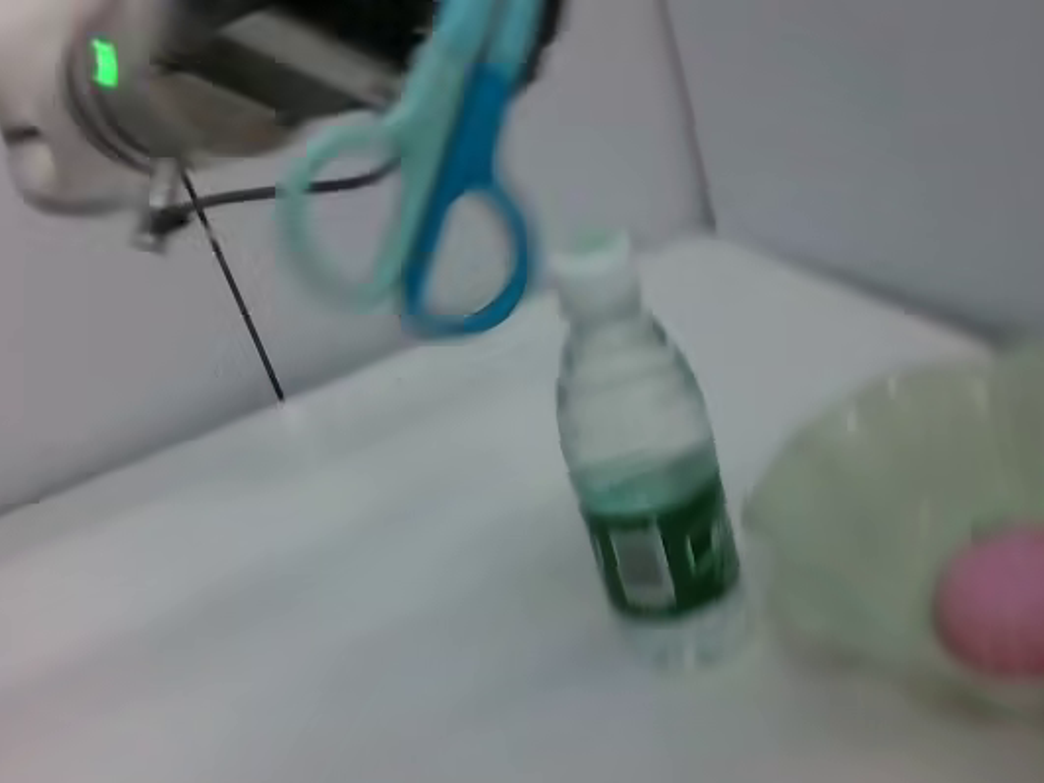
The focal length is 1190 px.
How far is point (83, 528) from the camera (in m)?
0.765
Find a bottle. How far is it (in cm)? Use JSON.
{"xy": [634, 423], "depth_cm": 45.1}
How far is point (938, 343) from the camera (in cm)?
68.0
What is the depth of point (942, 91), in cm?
63.3
